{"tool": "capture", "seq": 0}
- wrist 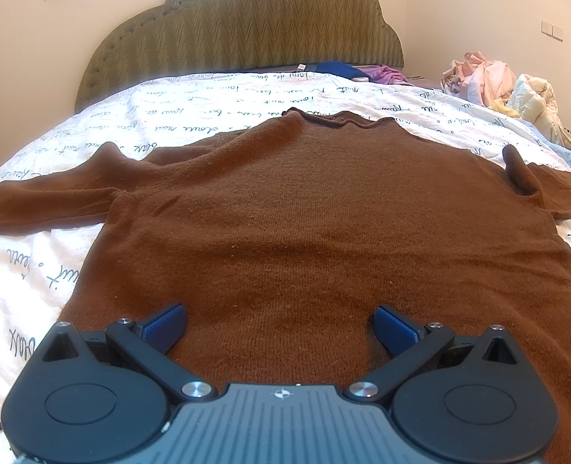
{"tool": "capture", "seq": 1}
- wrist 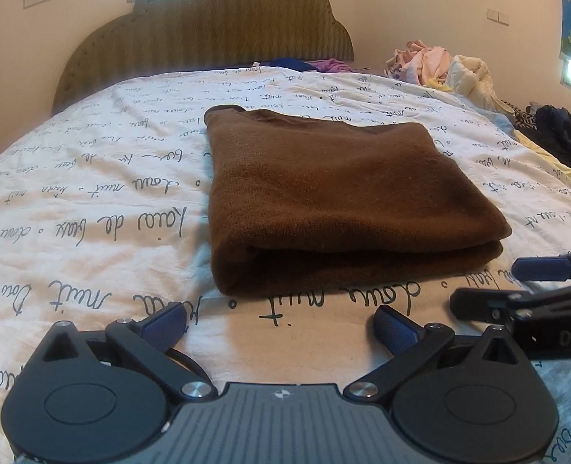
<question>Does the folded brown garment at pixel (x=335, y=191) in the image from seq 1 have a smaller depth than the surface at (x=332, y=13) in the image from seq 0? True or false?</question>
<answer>true</answer>
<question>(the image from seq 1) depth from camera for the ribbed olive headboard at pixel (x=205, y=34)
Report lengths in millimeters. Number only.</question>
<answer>1079</answer>
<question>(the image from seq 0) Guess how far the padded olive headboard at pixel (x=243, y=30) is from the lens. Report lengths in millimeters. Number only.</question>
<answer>1007</answer>
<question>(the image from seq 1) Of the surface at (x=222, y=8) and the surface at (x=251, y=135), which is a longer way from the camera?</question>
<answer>surface at (x=222, y=8)</answer>
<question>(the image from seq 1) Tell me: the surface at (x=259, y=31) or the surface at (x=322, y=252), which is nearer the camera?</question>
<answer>surface at (x=322, y=252)</answer>
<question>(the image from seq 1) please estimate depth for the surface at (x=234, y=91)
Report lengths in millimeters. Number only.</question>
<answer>531</answer>
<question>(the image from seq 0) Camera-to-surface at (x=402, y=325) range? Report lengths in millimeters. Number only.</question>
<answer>101</answer>
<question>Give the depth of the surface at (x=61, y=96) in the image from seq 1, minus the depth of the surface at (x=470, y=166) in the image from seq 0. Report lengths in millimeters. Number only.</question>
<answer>455</answer>
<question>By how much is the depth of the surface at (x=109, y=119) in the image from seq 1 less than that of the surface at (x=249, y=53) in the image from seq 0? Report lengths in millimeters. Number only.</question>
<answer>708</answer>
